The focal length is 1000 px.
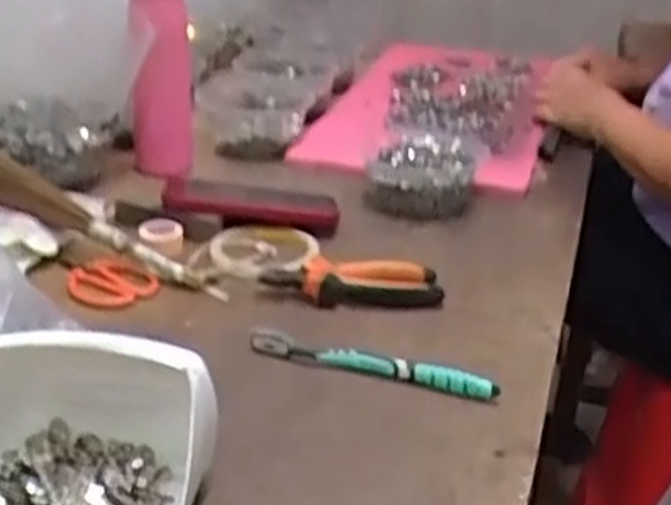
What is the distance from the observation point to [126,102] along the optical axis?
3.358 feet

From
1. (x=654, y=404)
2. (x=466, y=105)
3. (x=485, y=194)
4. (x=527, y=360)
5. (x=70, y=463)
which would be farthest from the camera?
(x=466, y=105)

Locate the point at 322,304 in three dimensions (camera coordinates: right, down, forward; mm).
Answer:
(-10, 43, 819)

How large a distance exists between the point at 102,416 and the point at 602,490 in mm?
1078

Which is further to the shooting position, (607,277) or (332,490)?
(607,277)

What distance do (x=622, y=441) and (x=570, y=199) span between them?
50.6 cm

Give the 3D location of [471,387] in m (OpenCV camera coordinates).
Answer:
(0.097, 0.096, 0.706)

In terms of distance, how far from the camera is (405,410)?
0.691 m

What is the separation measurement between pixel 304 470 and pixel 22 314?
0.761 feet

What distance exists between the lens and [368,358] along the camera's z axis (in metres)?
0.720

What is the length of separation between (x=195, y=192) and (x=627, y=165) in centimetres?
50.8

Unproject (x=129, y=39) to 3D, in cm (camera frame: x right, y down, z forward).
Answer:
(-20.4, -21.1, 99.5)

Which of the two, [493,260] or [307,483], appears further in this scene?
[493,260]

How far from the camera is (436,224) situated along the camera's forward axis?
39.45 inches

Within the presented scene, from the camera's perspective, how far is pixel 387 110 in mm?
1250

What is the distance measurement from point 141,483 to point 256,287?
0.285 metres

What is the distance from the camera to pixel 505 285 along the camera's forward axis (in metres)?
0.887

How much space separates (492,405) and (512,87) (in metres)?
0.815

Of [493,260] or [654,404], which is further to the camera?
[654,404]

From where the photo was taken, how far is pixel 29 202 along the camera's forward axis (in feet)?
2.851

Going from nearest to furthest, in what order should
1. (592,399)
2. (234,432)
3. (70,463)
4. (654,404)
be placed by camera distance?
1. (70,463)
2. (234,432)
3. (654,404)
4. (592,399)

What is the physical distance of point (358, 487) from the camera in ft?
2.035

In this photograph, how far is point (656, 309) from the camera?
1316 millimetres
